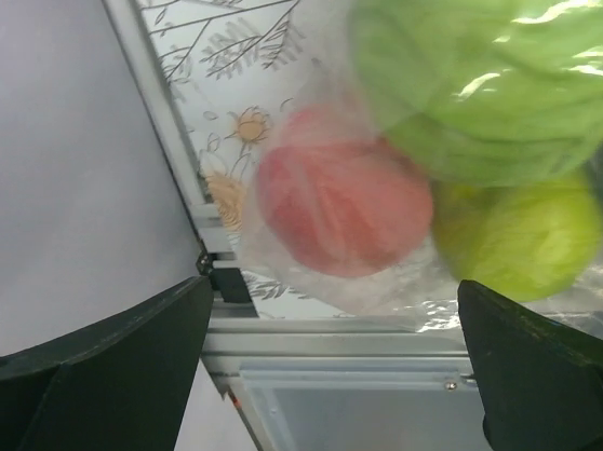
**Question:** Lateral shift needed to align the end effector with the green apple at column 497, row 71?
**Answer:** The arm's lateral step to align the jaws with the green apple at column 497, row 71 is 4.2 centimeters right.

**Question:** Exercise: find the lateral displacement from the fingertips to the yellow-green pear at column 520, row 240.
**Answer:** The side-to-side move that centers the gripper on the yellow-green pear at column 520, row 240 is 6.7 centimeters right.

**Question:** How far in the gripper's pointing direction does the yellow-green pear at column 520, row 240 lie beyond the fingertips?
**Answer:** The approach-axis offset between the TCP and the yellow-green pear at column 520, row 240 is 1.5 centimeters.

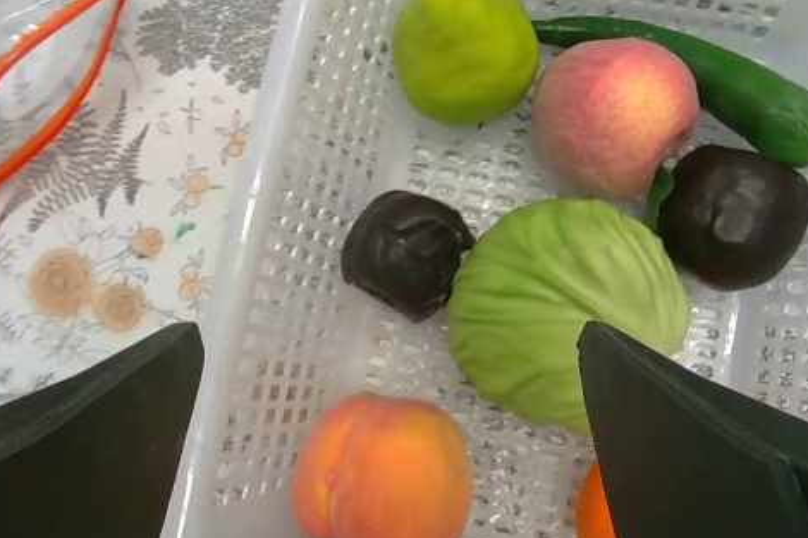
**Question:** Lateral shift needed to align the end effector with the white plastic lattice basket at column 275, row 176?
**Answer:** The arm's lateral step to align the jaws with the white plastic lattice basket at column 275, row 176 is 4.8 centimeters left.

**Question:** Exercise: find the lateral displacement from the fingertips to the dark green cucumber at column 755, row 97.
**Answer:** The side-to-side move that centers the gripper on the dark green cucumber at column 755, row 97 is 15.9 centimeters right.

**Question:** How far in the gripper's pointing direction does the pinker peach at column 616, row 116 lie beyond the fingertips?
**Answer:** The approach-axis offset between the TCP and the pinker peach at column 616, row 116 is 14.2 centimeters.

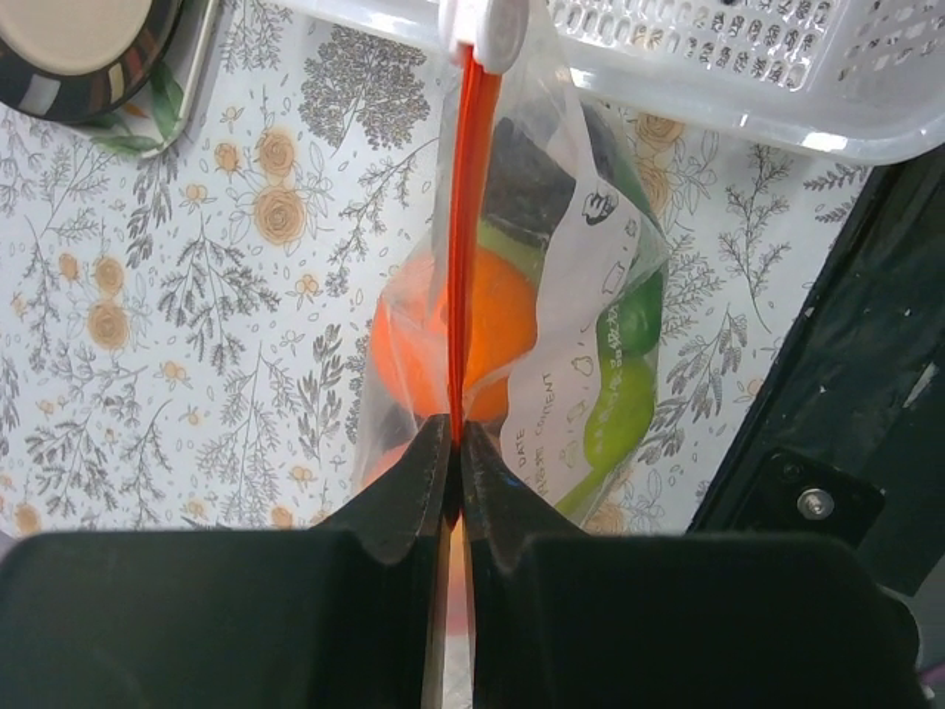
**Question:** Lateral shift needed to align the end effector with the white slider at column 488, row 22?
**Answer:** The arm's lateral step to align the jaws with the white slider at column 488, row 22 is 0.6 centimeters right.

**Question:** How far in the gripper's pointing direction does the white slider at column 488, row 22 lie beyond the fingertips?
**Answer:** The approach-axis offset between the TCP and the white slider at column 488, row 22 is 1.7 centimeters.

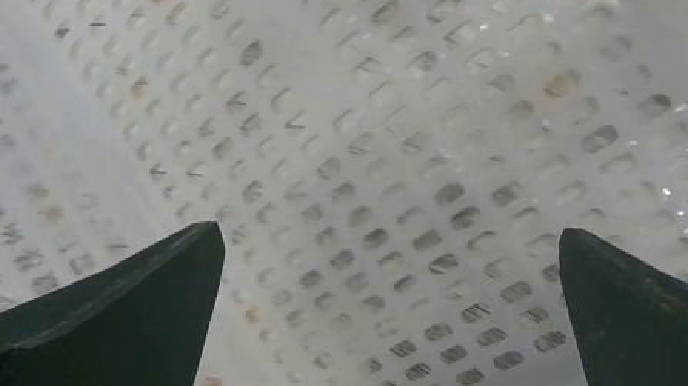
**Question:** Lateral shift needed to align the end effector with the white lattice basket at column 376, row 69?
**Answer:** The arm's lateral step to align the jaws with the white lattice basket at column 376, row 69 is 0.5 centimeters left.

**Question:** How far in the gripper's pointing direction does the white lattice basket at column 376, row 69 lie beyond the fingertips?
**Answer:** The approach-axis offset between the TCP and the white lattice basket at column 376, row 69 is 6.9 centimeters.

